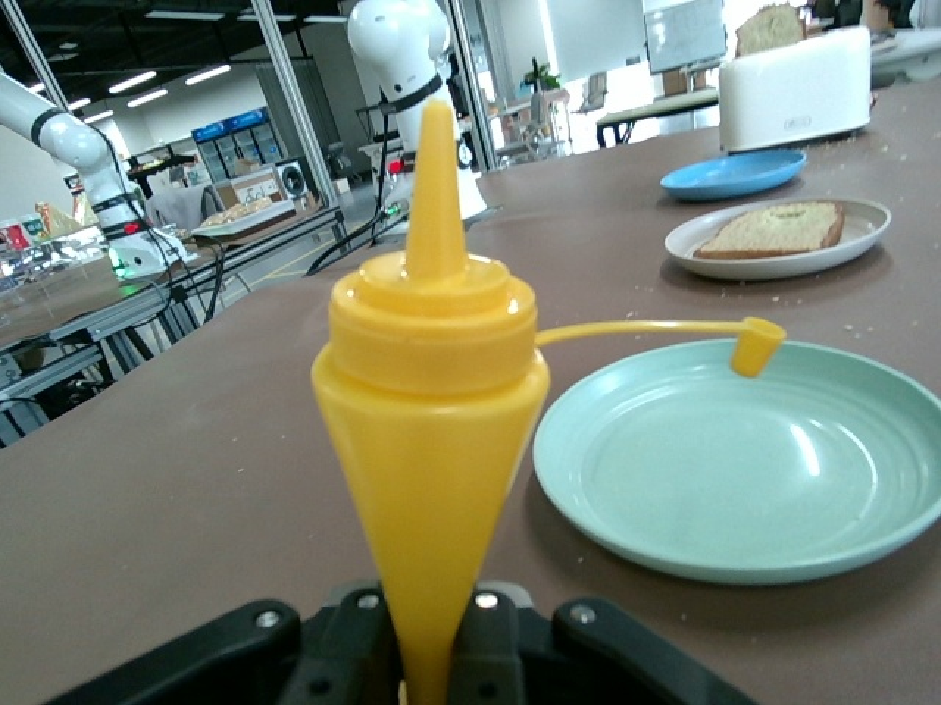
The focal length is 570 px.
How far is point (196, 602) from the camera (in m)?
0.314
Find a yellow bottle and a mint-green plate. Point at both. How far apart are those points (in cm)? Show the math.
Yellow bottle: pixel (430, 375), depth ≈ 8.7 cm
Mint-green plate: pixel (796, 473), depth ≈ 28.2 cm
Difference in the image plane ≈ 17.6 cm
Depth difference = 28.2 - 8.7 = 19.5 cm
Straight-line distance = √(difference in the image plane² + depth difference²) = √(17.6² + 19.5²) = 26.3 cm
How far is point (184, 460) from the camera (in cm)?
47.2
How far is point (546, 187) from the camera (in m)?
1.225
